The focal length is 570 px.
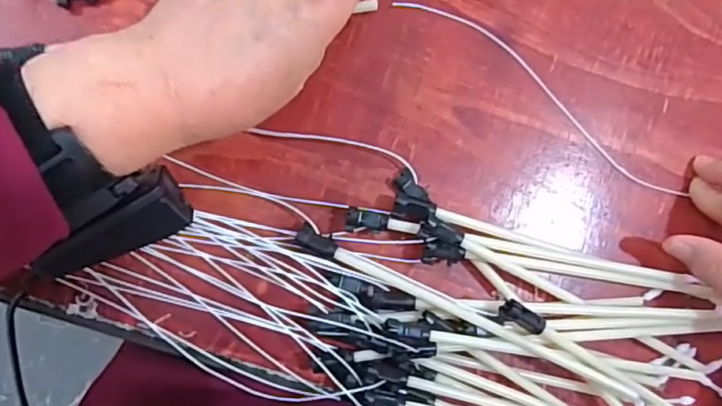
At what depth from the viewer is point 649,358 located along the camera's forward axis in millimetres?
338

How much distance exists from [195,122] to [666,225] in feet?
0.920

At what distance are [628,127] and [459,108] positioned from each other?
0.111 meters

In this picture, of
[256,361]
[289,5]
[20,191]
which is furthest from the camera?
[256,361]

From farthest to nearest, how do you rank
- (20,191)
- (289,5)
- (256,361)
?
1. (256,361)
2. (289,5)
3. (20,191)

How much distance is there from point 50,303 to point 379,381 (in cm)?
18.5

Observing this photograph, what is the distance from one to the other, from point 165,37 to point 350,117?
118 millimetres

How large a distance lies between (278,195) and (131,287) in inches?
3.73

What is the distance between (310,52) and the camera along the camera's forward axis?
263mm

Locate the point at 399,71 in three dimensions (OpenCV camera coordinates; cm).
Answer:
(2.3, -7.6, 33.9)

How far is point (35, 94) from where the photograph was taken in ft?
0.736

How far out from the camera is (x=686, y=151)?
35.1 cm

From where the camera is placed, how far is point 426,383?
1.034ft

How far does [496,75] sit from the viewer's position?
0.343 meters

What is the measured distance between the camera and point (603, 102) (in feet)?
1.148

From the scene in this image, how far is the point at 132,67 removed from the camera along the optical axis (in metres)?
0.239

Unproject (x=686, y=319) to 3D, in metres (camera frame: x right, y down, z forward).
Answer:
(0.192, 0.069, 0.324)

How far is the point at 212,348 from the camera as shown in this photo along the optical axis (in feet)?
1.053

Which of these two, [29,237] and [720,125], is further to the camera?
[720,125]

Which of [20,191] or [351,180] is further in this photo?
[351,180]

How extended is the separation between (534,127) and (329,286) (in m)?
0.155

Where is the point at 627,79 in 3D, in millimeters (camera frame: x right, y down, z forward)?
(164, -76, 348)

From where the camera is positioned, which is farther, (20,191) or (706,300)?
(706,300)
